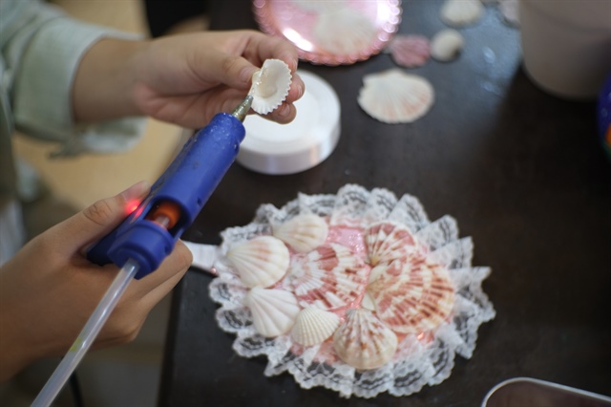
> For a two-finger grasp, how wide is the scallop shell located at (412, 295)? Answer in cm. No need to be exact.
6
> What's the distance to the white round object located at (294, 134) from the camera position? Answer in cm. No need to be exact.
75
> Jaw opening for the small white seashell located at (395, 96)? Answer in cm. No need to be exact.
6
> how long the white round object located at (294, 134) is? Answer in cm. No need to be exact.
9
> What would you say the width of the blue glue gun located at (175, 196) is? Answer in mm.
29
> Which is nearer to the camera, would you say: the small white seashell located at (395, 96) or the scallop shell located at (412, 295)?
scallop shell
